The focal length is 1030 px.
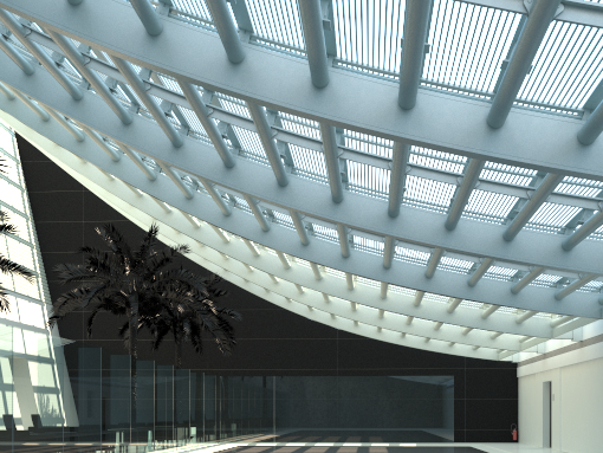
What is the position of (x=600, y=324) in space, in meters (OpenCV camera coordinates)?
(7.66, 2.52, 26.60)

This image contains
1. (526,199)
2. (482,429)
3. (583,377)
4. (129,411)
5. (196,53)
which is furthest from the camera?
(482,429)

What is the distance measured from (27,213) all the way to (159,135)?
26650 mm

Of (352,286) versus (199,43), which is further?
(352,286)

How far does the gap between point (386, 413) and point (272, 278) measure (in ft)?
28.9

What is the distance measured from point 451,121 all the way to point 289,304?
3072cm

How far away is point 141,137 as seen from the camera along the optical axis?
58.8 feet

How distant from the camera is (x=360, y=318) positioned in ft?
116

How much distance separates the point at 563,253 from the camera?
17.1 meters

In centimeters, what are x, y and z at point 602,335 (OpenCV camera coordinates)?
(768, 278, 2641)

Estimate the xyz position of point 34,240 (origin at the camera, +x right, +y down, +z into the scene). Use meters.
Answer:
(-11.00, 0.61, 42.86)

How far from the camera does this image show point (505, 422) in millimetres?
40803

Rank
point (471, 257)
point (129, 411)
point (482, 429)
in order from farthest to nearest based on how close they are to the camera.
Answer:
point (482, 429), point (129, 411), point (471, 257)

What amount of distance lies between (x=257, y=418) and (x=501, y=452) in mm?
11915

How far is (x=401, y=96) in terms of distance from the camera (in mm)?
11079

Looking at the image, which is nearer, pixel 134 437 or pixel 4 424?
pixel 4 424

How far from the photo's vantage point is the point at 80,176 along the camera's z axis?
36878 mm

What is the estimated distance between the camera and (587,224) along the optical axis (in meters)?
15.2

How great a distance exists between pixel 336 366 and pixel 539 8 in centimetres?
3424

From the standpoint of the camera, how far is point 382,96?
11466 millimetres

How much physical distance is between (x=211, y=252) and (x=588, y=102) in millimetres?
25768

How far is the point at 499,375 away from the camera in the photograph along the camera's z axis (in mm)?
41162

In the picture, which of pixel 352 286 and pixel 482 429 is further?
pixel 482 429
